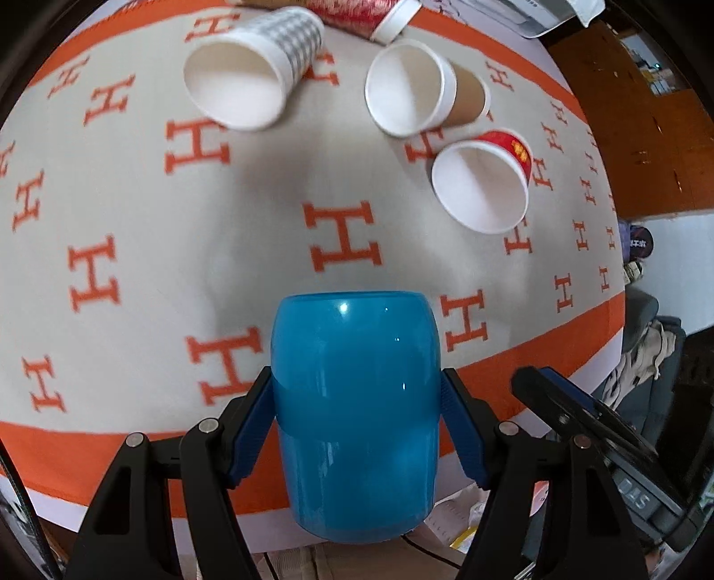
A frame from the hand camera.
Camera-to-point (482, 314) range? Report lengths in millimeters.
214

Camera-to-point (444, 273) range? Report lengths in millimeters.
200

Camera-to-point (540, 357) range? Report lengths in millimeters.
248

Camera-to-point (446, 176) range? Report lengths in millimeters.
180

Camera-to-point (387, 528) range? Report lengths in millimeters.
75

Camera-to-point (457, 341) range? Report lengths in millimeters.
205

